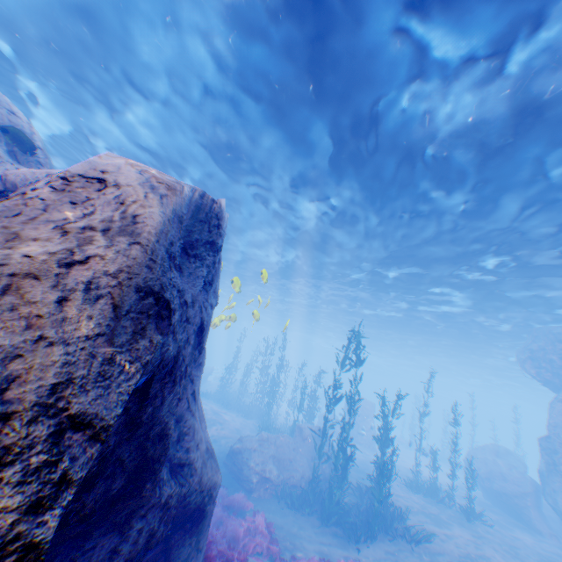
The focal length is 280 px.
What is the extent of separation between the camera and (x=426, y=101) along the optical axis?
846cm

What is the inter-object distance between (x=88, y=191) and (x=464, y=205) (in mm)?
13610

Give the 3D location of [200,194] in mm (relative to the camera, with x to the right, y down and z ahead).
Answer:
(-1091, -1175, 3816)

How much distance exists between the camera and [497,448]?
73.4ft

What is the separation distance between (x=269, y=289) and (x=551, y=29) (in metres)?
27.8

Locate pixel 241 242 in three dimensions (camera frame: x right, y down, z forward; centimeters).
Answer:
(-315, -302, 2219)

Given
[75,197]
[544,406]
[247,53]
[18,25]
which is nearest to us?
[75,197]

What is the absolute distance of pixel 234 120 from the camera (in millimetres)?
11188

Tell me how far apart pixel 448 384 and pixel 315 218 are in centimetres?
6327

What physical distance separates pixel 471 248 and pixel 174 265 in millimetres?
16109

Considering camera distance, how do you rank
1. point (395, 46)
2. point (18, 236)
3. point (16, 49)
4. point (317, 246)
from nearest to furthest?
point (18, 236) → point (395, 46) → point (16, 49) → point (317, 246)

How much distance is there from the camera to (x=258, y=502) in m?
12.8

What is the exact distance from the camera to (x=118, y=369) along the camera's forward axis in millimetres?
1893

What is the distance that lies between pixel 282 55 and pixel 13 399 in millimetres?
10260

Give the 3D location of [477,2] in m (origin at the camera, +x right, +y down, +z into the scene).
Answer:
(4.35, -6.18, 6.23)

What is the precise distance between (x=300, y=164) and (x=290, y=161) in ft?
1.60

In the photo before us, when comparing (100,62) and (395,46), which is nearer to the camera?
(395,46)

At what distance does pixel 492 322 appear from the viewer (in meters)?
22.8

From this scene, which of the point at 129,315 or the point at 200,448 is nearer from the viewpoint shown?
the point at 129,315

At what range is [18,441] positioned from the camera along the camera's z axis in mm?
1291

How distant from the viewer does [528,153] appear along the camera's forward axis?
9.05m

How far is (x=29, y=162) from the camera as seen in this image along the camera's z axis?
6.95 metres

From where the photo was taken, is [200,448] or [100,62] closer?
[200,448]
